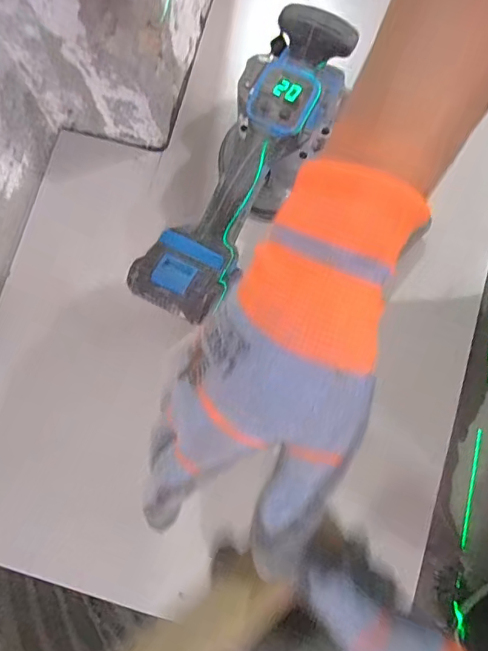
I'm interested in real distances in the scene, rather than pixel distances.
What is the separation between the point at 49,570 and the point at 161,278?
0.33 m

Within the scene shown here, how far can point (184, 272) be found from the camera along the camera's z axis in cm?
38.7

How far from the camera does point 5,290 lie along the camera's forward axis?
53.8 cm

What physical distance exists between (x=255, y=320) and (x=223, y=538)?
0.15 m

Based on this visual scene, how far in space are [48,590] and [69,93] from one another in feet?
1.75

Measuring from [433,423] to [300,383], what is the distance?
363mm

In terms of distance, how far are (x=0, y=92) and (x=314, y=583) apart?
20.09 inches

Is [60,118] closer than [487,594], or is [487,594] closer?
[487,594]

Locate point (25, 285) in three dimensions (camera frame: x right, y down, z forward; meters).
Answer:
(-0.253, -0.045, 0.539)

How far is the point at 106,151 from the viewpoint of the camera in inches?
22.14

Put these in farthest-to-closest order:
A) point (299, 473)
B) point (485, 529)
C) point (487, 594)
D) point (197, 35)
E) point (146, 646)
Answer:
point (197, 35) > point (485, 529) > point (487, 594) > point (146, 646) > point (299, 473)

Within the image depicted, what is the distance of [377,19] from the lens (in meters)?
0.60

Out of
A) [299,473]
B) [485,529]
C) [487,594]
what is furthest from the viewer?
[485,529]

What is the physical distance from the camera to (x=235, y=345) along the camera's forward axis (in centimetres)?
17.9

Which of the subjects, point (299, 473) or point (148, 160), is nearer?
point (299, 473)

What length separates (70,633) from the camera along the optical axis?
467 mm

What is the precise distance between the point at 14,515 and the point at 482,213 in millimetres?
603

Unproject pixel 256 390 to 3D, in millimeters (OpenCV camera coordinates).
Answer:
(5, 24, 169)

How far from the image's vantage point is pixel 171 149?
0.56 meters

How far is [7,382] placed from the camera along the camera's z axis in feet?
1.71

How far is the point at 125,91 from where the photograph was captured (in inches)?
18.77

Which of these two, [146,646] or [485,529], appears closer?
[146,646]

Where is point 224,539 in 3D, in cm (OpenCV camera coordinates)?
(-1.1, 12.2, 25.3)
